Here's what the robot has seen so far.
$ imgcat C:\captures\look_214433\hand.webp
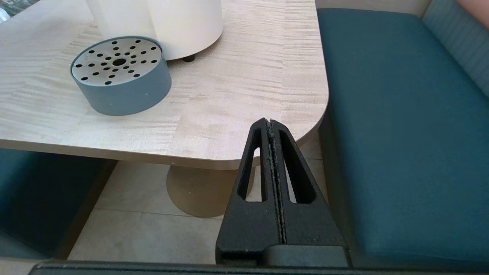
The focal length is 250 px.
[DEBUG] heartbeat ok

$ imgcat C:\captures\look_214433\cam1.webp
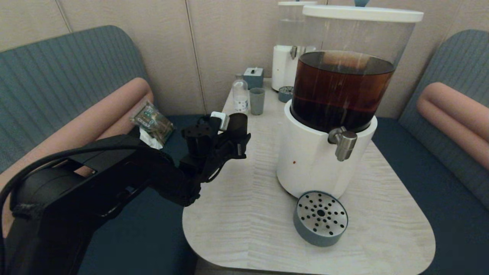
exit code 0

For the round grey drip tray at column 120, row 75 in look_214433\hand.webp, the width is 11.1 centimetres.
